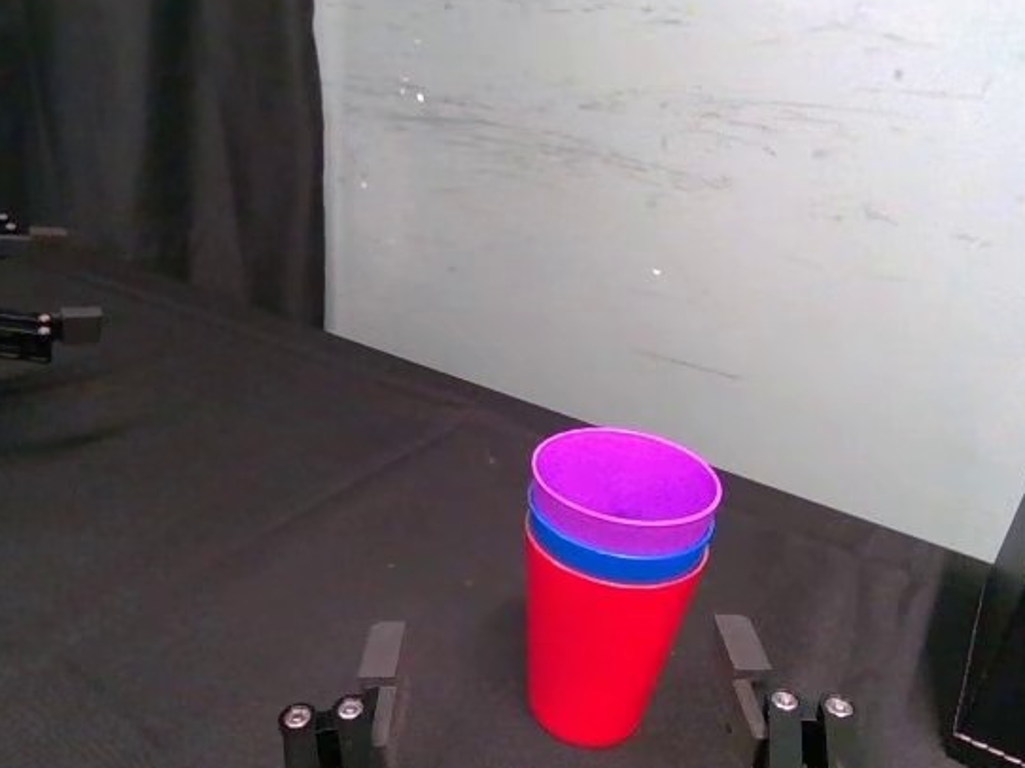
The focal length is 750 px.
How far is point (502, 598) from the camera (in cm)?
34.6
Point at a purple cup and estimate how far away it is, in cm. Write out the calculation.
Location: (628, 492)
Edges: (535, 475), (715, 508)
Span in pixels = sqrt((715 - 535)^2 + (508 - 475)^2) = 183 px
Physical span ≈ 6.2 cm
Depth = focal length * physical span / span in pixels = 750 * 6.2 / 183 = 25.4 cm
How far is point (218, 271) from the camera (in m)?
0.926
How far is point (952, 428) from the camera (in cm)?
66.4
